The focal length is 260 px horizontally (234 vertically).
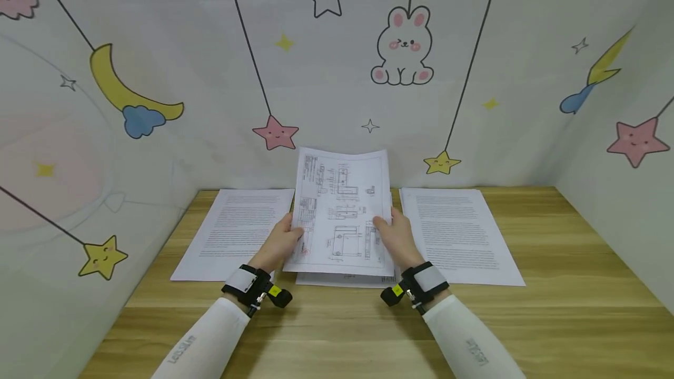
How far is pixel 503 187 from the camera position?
2.347 ft

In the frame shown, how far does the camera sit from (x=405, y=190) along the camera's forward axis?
720mm

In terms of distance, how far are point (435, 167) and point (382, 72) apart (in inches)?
11.83

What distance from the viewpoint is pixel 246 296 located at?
1.323ft

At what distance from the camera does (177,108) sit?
21.93 inches

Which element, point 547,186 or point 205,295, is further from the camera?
point 547,186

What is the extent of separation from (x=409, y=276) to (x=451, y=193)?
0.366 meters

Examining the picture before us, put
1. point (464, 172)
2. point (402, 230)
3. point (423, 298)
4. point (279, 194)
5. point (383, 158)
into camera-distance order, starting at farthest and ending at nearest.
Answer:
1. point (279, 194)
2. point (464, 172)
3. point (383, 158)
4. point (402, 230)
5. point (423, 298)

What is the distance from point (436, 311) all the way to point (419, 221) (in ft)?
0.907

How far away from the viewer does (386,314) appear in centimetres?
46.7

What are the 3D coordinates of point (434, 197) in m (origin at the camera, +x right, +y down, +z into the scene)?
(0.251, 0.026, 0.693)

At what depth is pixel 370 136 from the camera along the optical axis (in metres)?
0.612

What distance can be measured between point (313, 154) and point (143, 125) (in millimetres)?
385

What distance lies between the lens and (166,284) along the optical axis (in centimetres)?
52.9

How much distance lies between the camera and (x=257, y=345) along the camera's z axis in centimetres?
43.7

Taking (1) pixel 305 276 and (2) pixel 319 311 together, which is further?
(1) pixel 305 276

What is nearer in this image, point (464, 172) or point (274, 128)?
point (274, 128)

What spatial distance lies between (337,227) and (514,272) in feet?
1.220

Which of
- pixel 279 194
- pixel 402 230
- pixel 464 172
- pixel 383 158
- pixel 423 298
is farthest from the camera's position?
pixel 279 194

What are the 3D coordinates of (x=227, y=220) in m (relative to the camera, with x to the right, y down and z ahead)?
(-0.289, 0.087, 0.657)

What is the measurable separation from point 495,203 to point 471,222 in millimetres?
101

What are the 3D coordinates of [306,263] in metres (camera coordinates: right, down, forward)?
(-0.067, 0.158, 0.497)

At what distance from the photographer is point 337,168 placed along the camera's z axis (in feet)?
1.948
